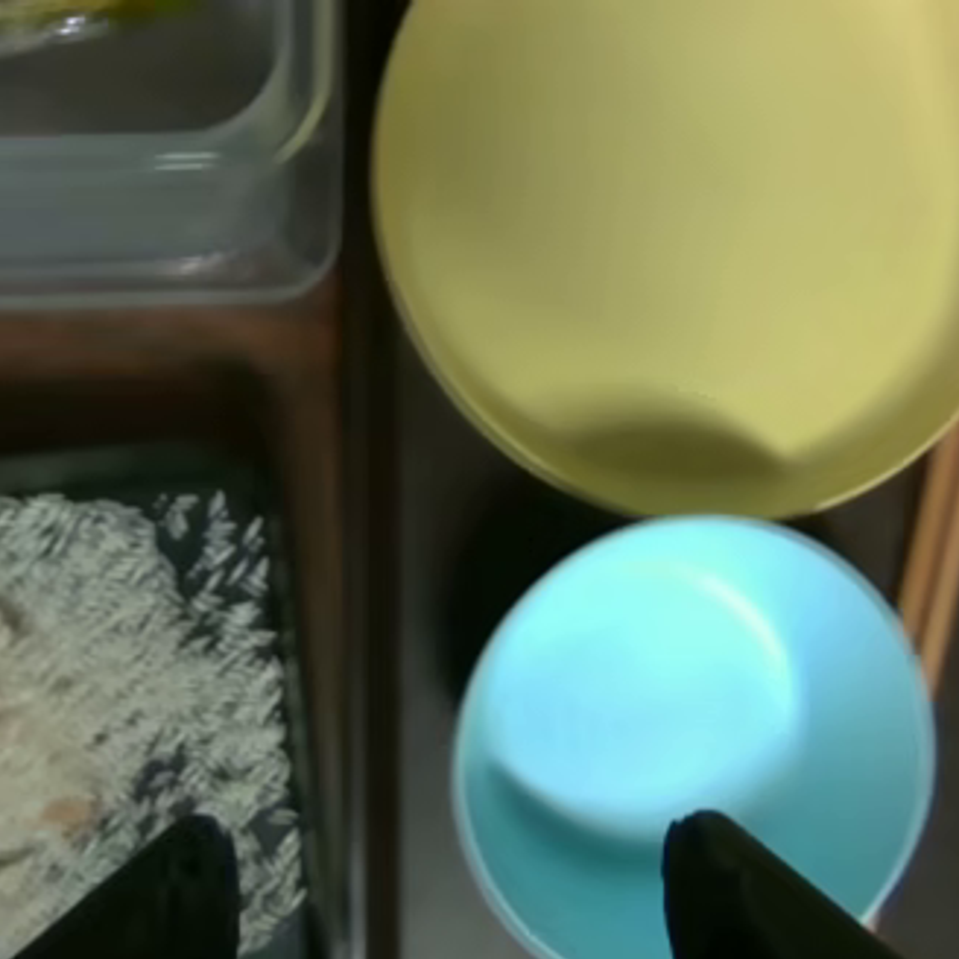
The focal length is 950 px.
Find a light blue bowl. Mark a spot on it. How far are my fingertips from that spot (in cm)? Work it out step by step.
Where the fingertips would meet: pixel (433, 864), depth ≈ 9.5 cm
Light blue bowl: pixel (700, 682), depth ≈ 27.4 cm
Forward = object depth - fingertip depth = 27.4 - 9.5 = 17.9 cm
Right of the fingertips ≈ 7.5 cm
Down from the fingertips ≈ 1.1 cm
Total distance = √(forward² + right² + down²) = √(17.9² + 7.5² + 1.1²) = 19.4 cm
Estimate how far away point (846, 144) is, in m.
0.274
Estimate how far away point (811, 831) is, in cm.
26.3
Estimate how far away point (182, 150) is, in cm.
16.0
